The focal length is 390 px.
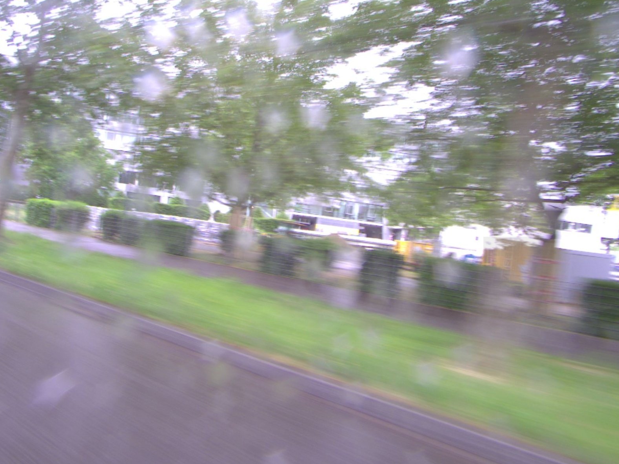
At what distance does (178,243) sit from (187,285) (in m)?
10.3

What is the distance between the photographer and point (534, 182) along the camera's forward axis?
527 centimetres

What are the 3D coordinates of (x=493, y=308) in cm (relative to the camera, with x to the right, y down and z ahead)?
(241, 97, 518)

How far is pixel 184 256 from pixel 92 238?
23.8ft

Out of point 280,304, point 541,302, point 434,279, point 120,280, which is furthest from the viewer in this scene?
point 541,302

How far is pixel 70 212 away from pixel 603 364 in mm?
26117

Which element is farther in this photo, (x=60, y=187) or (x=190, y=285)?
(x=60, y=187)

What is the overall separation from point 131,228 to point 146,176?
2.80 m

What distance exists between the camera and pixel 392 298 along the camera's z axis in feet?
43.6

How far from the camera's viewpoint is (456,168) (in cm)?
888

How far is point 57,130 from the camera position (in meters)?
16.9

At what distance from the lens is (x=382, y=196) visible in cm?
1657

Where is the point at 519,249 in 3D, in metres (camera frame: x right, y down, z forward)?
(2.74, 0.23, 5.21)

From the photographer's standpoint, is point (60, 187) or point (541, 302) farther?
point (60, 187)

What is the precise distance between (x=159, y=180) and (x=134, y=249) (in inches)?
162

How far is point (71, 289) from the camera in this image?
669 cm

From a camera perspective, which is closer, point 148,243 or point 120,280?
point 120,280

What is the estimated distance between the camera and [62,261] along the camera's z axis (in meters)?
9.36

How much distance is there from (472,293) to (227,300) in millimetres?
8021

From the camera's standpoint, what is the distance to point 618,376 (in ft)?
20.4

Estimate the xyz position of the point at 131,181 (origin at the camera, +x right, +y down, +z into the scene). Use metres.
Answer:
(-8.11, -2.19, 17.29)

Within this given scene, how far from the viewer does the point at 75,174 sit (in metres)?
38.5

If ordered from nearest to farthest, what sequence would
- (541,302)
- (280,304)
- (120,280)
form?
(120,280) → (280,304) → (541,302)
